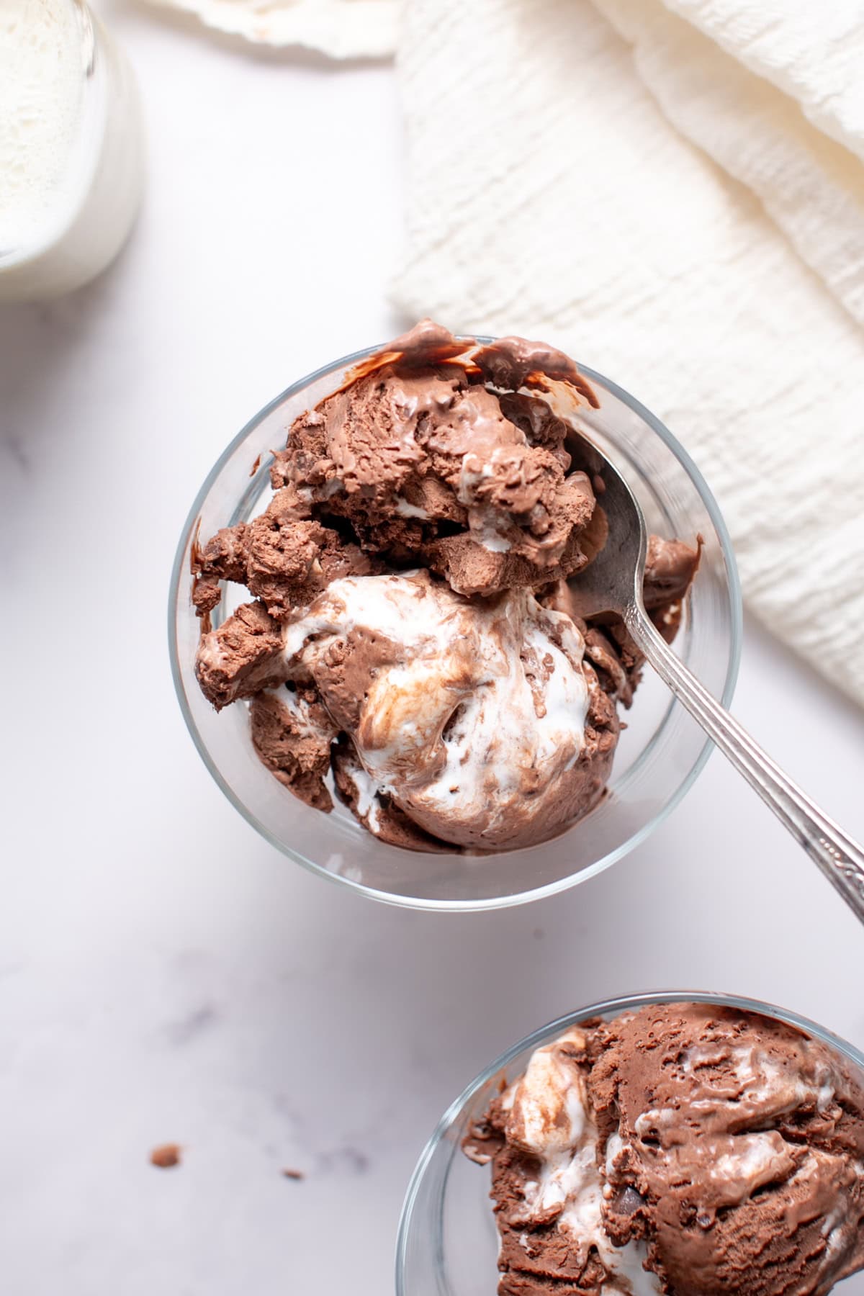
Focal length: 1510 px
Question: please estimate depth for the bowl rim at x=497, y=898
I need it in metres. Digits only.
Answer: 0.304

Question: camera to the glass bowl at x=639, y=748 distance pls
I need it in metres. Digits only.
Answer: 0.320

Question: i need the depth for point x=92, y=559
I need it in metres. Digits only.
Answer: 0.344

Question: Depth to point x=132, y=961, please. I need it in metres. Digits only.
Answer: 0.344

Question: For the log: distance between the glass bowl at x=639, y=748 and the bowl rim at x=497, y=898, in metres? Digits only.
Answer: 0.045

